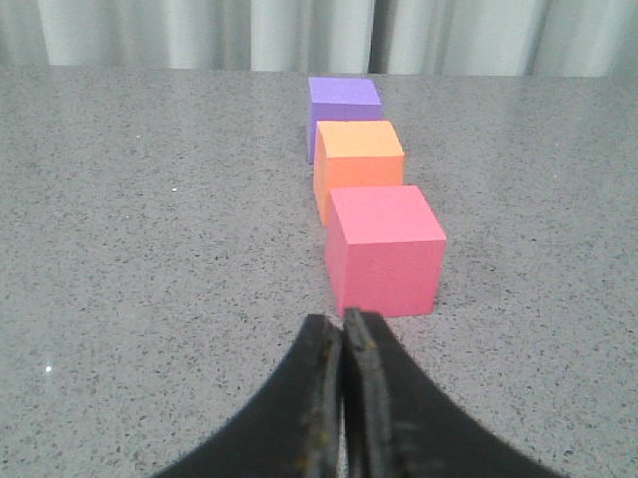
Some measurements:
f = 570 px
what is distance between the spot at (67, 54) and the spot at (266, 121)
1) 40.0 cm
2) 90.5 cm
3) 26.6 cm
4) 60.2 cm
3

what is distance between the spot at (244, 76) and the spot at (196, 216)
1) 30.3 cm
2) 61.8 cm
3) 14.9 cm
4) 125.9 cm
1

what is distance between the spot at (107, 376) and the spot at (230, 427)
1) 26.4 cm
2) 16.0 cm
1

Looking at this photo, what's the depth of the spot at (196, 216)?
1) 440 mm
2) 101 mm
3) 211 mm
1

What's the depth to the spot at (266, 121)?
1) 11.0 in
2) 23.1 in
2

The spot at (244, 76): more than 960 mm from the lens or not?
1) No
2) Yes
1

